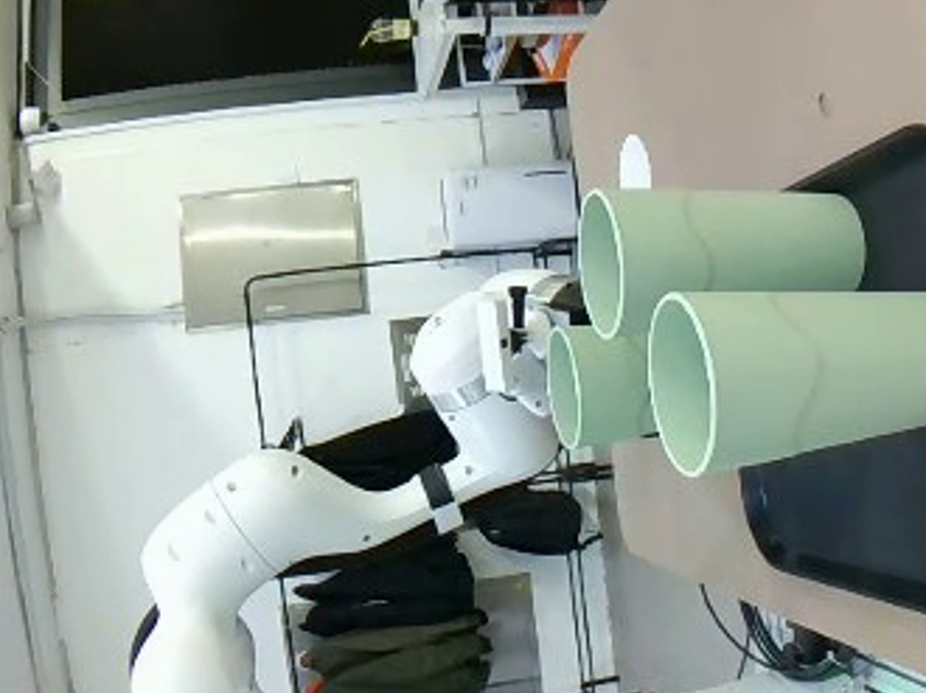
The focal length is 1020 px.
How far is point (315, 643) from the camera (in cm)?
396.6
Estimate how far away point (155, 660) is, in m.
0.95
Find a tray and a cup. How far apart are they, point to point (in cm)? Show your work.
Tray: at (913, 517), depth ≈ 56.9 cm
Cup: at (663, 242), depth ≈ 53.7 cm
Offset in the image plane ≈ 21.5 cm
Depth offset = 56.9 - 53.7 = 3.2 cm
Distance = √(offset in the image plane² + depth offset²) = √(21.5² + 3.2²) = 21.7 cm
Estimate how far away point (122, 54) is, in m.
3.97
